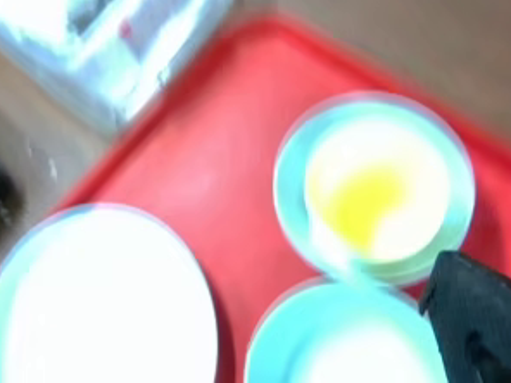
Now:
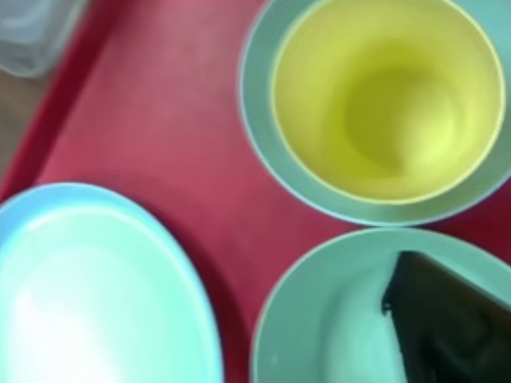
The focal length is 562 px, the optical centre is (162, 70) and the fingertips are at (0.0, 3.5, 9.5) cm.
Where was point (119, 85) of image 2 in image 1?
[175, 151]
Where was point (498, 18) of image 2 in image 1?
[451, 166]
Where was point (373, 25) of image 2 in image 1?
[377, 147]
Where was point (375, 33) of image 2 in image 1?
[376, 153]
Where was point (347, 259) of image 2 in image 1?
[318, 309]
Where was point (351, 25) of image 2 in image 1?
[364, 143]
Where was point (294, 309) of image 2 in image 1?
[279, 334]
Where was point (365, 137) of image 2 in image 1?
[348, 223]
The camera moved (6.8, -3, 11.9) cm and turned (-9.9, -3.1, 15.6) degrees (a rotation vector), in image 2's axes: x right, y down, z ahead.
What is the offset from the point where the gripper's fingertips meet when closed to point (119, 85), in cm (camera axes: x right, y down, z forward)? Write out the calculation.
Match in image 1: (175, 151)
Lens distortion: small
With the camera's turn undone = (175, 151) rotated by (9.9, 3.1, -15.6) degrees = (213, 44)
Disparity in x = 213 - 119 = 94 px
Pixels from centre = 213 - 162 = 51 px
Depth = (focal length * move right - pixels from centre * move ahead) / disparity = (562 * 6.8 - 51 * 11.9) / 94 = (3821.6 - 606.9) / 94 = 3214.7 / 94 = 34.2 cm
Right of the camera = (x - centre x) * depth / focal length = (119 - 162) * 34.2 / 562 = -2.6 cm
Down from the camera = (y - centre y) * depth / focal length = (85 - 70) * 34.2 / 562 = 0.9 cm
From the fingertips = (right, down, depth) - fingertips = (-2.6, 0.9, 34.2) - (0.0, 3.5, 9.5) = (-2.6, -2.6, 24.7) cm
Between the fingers? no
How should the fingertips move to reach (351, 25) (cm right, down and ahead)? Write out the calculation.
Match in image 1: (364, 143)
Lens distortion: small
With the camera's turn undone = (364, 143) rotated by (9.9, 3.1, -15.6) degrees = (398, -15)
Disparity in x = 398 - 351 = 47 px
Pixels from centre = 398 - 162 = 236 px
Depth = (focal length * move right - pixels from centre * move ahead) / disparity = (562 * 6.8 - 236 * 11.9) / 47 = (3821.6 - 2808.4) / 47 = 1013.2 / 47 = 21.6 cm
Right of the camera = (x - centre x) * depth / focal length = (351 - 162) * 21.6 / 562 = 7.3 cm
Down from the camera = (y - centre y) * depth / focal length = (25 - 70) * 21.6 / 562 = -1.7 cm
From the fingertips = (right, down, depth) - fingertips = (7.3, -1.7, 21.6) - (0.0, 3.5, 9.5) = (7.3, -5.2, 12.1) cm
Between the fingers? no
